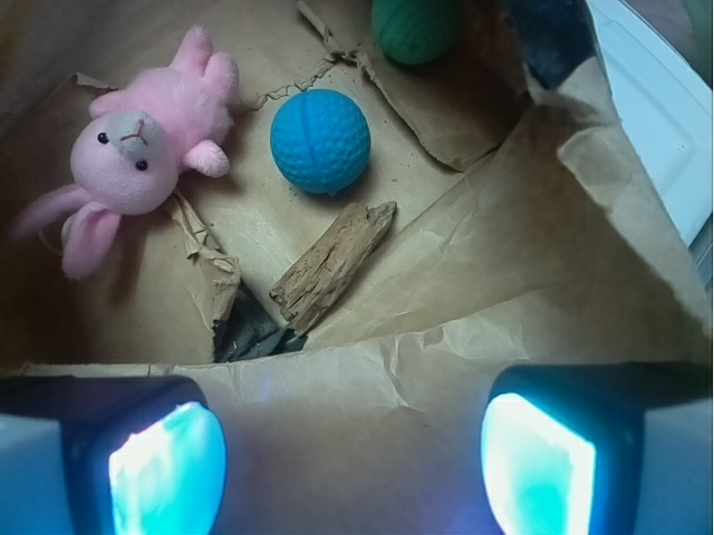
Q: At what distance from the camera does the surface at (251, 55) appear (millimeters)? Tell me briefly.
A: 176 millimetres from the camera.
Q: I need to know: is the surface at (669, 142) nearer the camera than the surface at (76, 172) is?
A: Nope.
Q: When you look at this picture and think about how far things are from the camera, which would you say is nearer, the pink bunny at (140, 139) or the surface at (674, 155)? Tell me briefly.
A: The pink bunny at (140, 139) is closest.
